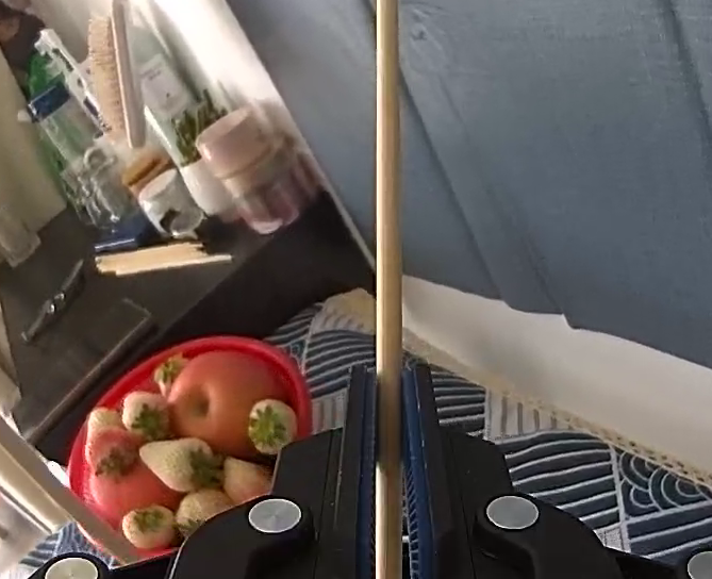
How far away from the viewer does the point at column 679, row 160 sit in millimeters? 253 millimetres.
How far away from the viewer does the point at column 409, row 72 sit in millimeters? 364 millimetres.
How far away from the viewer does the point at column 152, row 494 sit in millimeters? 370 millimetres.
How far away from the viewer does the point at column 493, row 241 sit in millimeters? 424 millimetres.
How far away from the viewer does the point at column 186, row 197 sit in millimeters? 675 millimetres.
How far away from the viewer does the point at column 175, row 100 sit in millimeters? 648 millimetres.
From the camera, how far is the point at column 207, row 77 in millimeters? 627 millimetres.
